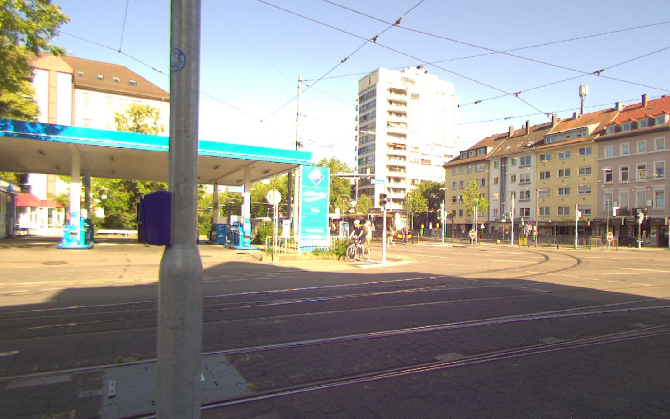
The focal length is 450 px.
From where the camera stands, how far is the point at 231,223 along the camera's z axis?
2779 centimetres

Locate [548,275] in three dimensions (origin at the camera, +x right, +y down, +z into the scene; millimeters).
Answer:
(6040, 1802, 12047)

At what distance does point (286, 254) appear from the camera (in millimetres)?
18413

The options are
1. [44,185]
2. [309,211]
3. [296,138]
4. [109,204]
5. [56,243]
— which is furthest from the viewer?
[44,185]

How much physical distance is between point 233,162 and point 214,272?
13.3 metres

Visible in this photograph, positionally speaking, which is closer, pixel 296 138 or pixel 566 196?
pixel 296 138

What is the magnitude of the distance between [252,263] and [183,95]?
14875 millimetres

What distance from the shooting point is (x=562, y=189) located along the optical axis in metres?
68.7

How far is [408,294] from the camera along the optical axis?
8.59 meters

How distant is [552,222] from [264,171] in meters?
52.9

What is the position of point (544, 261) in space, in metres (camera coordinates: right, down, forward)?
(8.68, 2.04, 17.65)

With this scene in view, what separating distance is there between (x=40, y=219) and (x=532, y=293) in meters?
52.7

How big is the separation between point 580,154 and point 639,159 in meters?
8.64

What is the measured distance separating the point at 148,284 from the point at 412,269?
7.75 m

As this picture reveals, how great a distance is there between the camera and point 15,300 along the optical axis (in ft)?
26.9

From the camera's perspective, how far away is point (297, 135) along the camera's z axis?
3300cm

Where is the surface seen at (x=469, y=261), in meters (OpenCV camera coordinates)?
(5.55, 2.04, 17.95)

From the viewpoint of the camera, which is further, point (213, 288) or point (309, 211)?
point (309, 211)

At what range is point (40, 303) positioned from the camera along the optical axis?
7.70 meters

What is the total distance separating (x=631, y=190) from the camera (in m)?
55.7

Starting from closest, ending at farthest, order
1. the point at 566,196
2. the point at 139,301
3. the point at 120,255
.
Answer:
the point at 139,301, the point at 120,255, the point at 566,196

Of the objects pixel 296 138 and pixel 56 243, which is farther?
pixel 296 138

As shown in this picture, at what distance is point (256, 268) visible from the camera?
14959 millimetres
